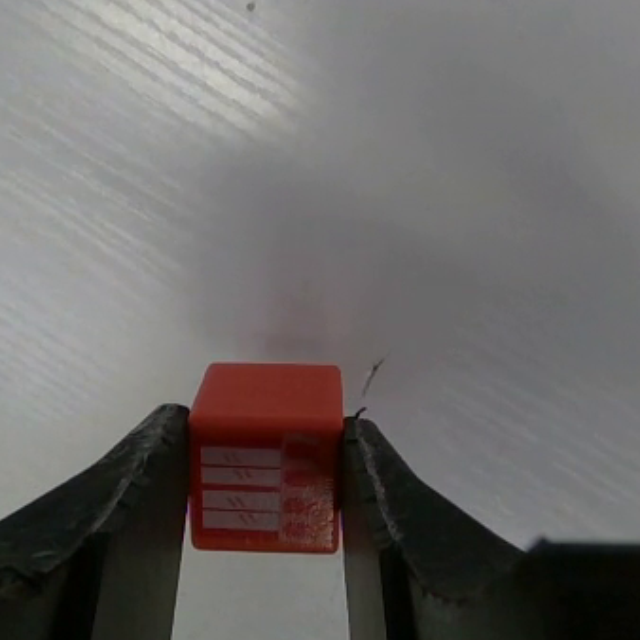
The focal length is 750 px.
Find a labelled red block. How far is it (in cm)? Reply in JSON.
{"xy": [267, 423], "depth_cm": 13.5}
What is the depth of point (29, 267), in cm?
18.9
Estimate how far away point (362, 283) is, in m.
0.186
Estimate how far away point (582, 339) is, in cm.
18.9
